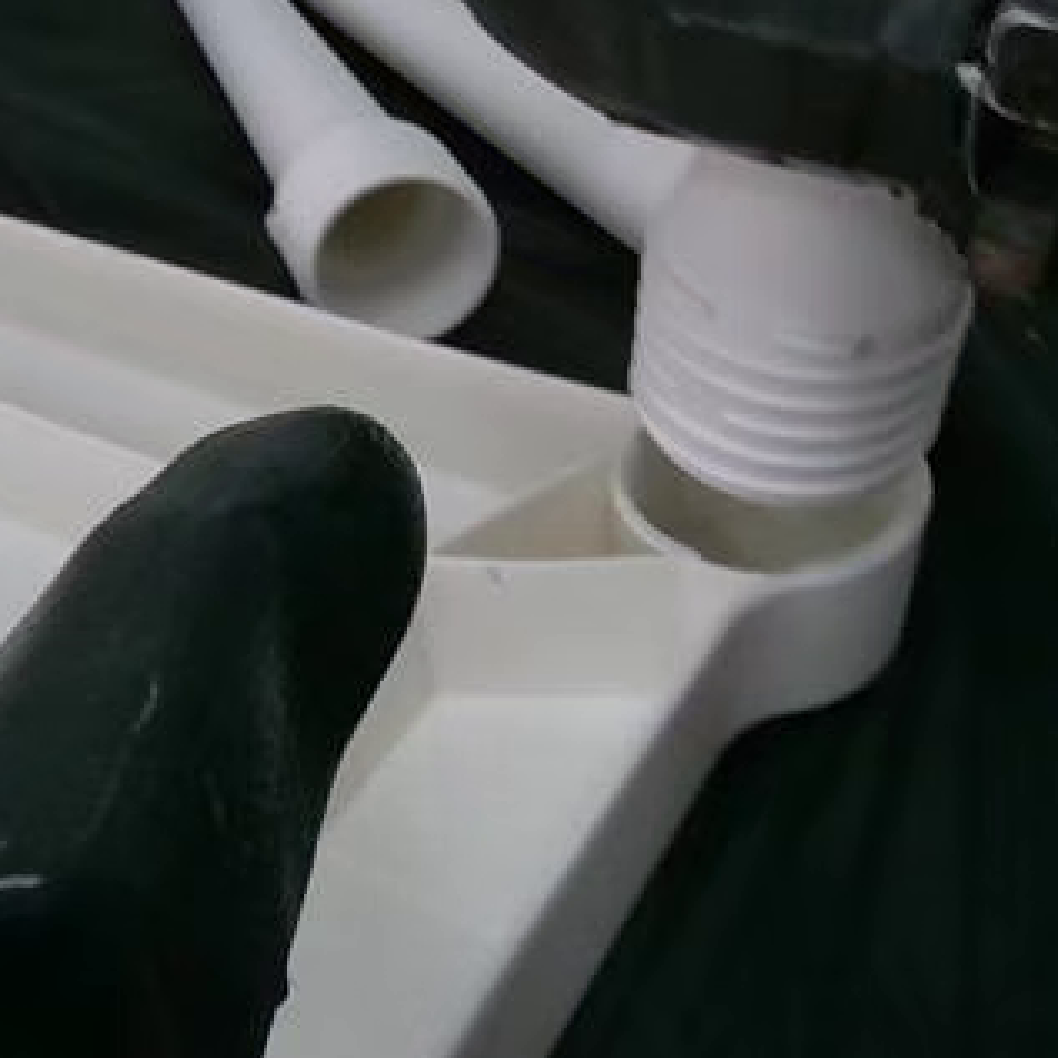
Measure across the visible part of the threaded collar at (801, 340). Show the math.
Real size ≈ 5.3 cm
Edges: (637, 305), (954, 373)
Size in pixels = sqrt((954 - 637)^2 + (373 - 305)^2) = 324 px
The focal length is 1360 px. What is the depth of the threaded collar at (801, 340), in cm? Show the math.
Distance from the camera = focal length * real size / size in pixels = 1360 * 5.3 / 324 = 22.2 cm
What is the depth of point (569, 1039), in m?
0.214
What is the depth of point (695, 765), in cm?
24.0
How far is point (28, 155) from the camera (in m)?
0.450
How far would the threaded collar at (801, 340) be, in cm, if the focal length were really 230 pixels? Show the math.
Distance from the camera = focal length * real size / size in pixels = 230 * 5.3 / 324 = 3.8 cm
